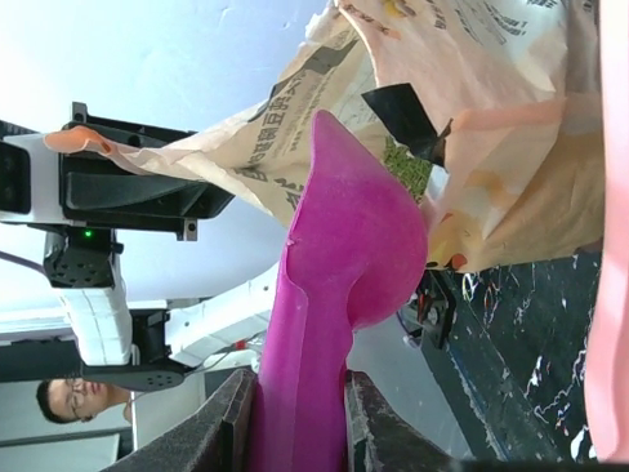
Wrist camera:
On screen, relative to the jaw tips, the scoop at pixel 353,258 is higher.
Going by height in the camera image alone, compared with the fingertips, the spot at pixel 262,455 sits lower.
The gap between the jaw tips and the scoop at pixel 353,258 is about 4.1 cm.
